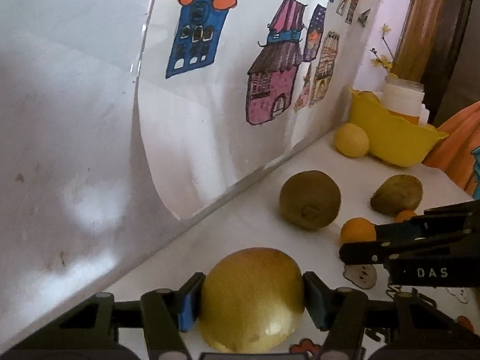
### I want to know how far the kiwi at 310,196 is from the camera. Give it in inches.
9.0 inches

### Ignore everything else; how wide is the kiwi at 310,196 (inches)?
2.2 inches

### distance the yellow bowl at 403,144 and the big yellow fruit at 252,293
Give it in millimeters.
432 millimeters

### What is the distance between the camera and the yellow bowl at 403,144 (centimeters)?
42.3 centimeters

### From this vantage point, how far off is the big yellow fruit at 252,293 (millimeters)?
116 millimeters

